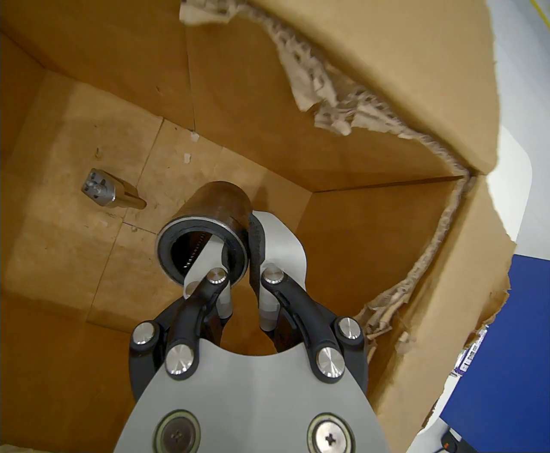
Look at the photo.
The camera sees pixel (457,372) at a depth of 363 millimetres.
